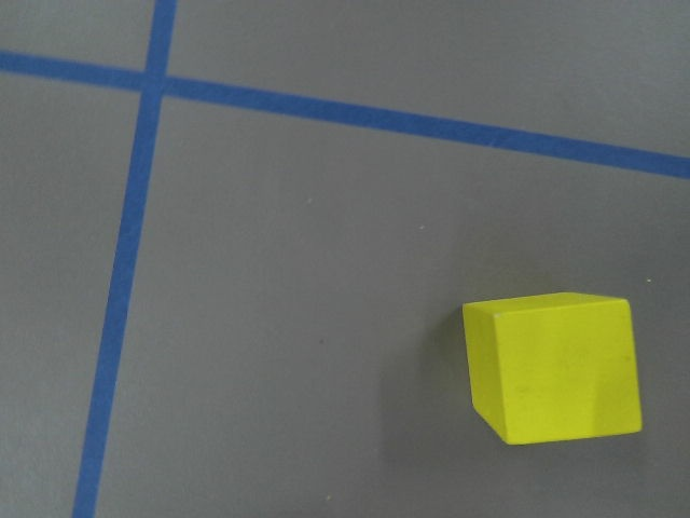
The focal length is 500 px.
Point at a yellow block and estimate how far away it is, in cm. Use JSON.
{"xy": [552, 356], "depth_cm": 18.2}
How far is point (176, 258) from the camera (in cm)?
23.2
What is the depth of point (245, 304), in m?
0.232
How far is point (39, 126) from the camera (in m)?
0.232
